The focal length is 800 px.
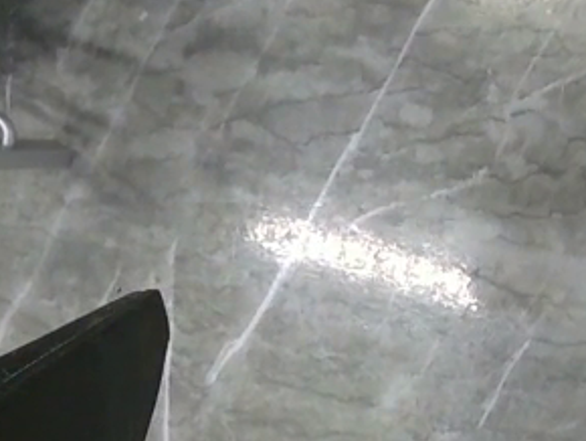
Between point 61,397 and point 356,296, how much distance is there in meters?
0.140

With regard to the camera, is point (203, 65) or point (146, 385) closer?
point (146, 385)

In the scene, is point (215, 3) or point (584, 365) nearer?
point (584, 365)

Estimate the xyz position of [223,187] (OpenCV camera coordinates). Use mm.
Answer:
(-22, -11, 262)

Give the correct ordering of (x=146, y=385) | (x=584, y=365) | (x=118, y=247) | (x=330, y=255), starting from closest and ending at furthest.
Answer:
1. (x=146, y=385)
2. (x=584, y=365)
3. (x=330, y=255)
4. (x=118, y=247)

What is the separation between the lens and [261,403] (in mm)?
266

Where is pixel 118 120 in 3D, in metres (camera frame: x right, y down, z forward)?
(-0.058, -0.034, 0.278)

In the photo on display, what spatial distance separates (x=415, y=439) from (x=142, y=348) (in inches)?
4.90

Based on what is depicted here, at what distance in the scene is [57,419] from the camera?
0.370 feet

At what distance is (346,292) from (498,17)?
0.093 meters

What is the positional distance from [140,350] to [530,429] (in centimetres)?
13.0

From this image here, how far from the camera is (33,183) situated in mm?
299

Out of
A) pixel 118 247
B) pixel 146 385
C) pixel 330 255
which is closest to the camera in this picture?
pixel 146 385

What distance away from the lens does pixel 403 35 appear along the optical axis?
227 mm

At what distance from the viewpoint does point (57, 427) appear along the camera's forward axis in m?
0.113

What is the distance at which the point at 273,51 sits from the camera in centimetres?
24.7

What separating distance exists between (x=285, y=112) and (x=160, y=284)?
7.6cm

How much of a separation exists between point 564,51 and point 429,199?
0.186 feet

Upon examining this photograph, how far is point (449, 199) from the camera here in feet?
0.742

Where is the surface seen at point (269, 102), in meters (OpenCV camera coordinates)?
(-0.007, -0.037, 0.250)

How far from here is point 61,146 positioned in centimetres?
28.8

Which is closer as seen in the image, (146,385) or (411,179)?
(146,385)

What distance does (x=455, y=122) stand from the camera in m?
0.223
